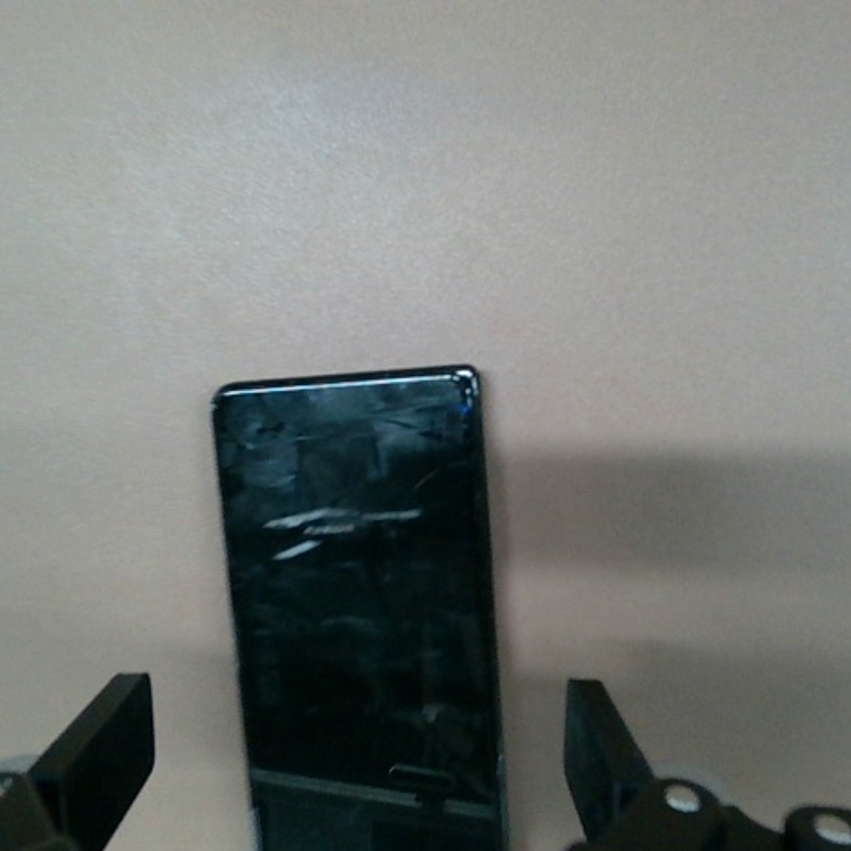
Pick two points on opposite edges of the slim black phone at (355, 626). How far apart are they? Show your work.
Physical size ~ 7.1 cm
Endpoints: (238, 634), (494, 618)
Apparent size = sqrt((494 - 238)**2 + (634 - 618)**2) = 256 px
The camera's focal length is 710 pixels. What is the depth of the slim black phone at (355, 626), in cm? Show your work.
Depth = focal length * physical size / apparent size = 710 * 7.1 / 256 = 19.7 cm
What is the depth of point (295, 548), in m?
0.191
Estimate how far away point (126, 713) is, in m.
0.136
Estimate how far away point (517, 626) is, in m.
0.197
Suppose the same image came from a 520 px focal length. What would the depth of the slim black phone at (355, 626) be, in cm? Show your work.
Depth = focal length * physical size / apparent size = 520 * 7.1 / 256 = 14.4 cm
